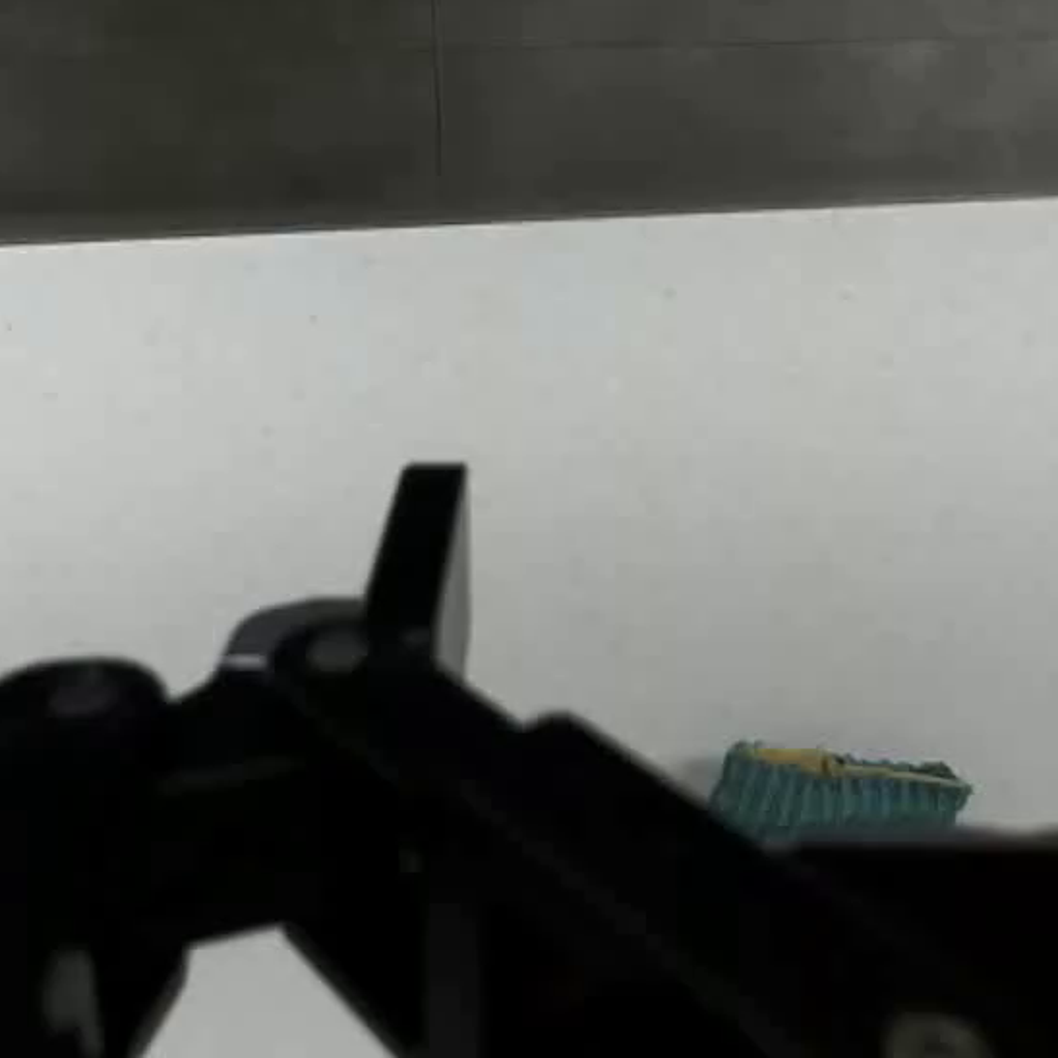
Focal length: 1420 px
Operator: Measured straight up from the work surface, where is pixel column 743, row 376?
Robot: 0.0cm
